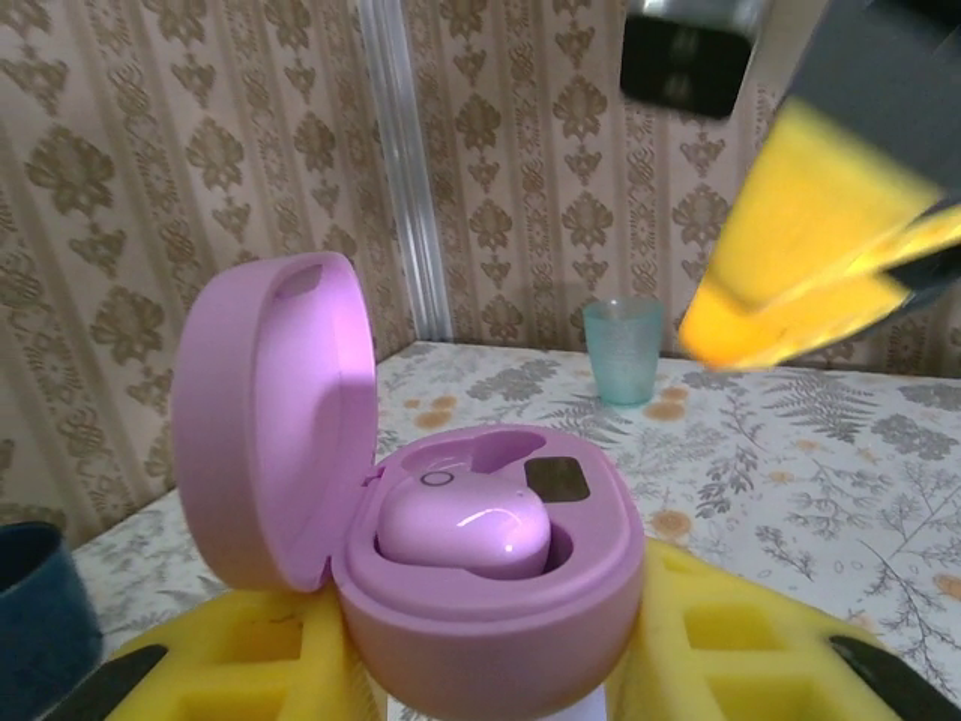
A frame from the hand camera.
### Check the length of the pink earbud.
A) 41 mm B) 10 mm C) 5 mm D) 21 mm
D

### What is the depth value of the lid?
A) 42 mm B) 81 mm C) 22 mm
B

### Need depth of the pink earbud from the camera.
A) 66 mm B) 31 mm
A

